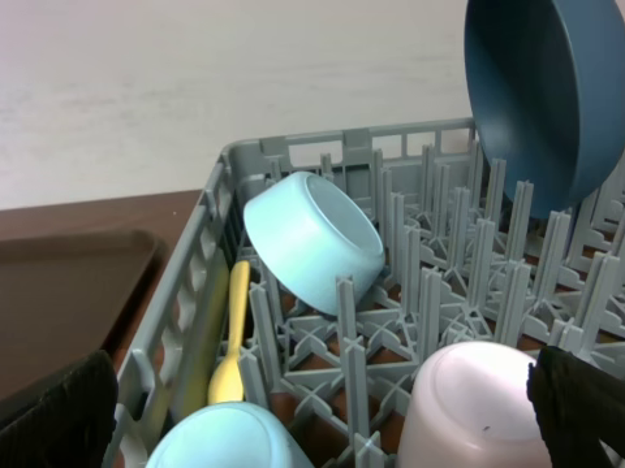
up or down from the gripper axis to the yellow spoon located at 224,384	Down
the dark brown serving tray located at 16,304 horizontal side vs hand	Left
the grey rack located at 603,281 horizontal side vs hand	Right
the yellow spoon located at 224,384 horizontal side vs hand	Left
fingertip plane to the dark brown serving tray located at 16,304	27 centimetres
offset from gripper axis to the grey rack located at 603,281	17 centimetres right, 6 centimetres down
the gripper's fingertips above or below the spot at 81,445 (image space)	Above
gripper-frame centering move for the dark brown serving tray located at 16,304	30 centimetres left, 17 centimetres down
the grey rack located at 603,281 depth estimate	26 centimetres
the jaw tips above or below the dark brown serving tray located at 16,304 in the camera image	Below
